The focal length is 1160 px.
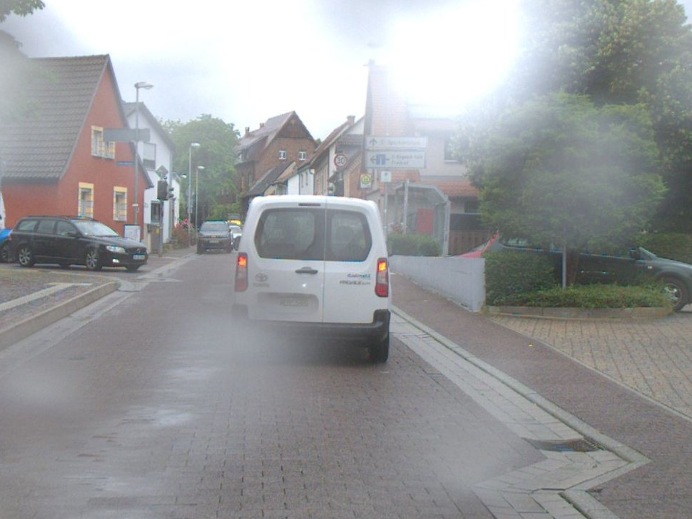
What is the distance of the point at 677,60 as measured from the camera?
33767mm

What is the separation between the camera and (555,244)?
2016 cm

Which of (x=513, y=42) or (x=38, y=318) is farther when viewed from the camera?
(x=513, y=42)

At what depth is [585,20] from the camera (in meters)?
35.6

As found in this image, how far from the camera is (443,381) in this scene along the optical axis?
11644mm

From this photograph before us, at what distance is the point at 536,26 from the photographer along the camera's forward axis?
37.4m

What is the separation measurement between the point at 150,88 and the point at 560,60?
54.8 ft

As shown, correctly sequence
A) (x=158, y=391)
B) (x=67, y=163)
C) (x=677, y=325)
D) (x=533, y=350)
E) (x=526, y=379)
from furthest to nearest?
(x=67, y=163)
(x=677, y=325)
(x=533, y=350)
(x=526, y=379)
(x=158, y=391)

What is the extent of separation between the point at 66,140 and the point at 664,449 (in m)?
40.8

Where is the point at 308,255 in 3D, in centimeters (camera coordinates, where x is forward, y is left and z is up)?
(1234, 40, 5)

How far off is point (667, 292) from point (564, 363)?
929cm

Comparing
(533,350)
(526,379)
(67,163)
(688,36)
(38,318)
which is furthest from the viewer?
(67,163)

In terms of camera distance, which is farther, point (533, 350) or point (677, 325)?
point (677, 325)

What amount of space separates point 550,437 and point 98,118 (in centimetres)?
4137

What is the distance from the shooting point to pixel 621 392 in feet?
35.8

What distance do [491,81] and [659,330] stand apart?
21699 millimetres

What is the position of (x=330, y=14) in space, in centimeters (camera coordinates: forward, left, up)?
(3224, 43, 651)

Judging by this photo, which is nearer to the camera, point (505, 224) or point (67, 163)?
point (505, 224)

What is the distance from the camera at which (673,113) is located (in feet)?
110

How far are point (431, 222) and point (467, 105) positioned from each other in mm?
4272

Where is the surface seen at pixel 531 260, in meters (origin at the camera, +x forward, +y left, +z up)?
(19.95, -3.15, -0.01)

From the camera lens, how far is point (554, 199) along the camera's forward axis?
19986 mm

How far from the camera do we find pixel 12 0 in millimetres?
23457
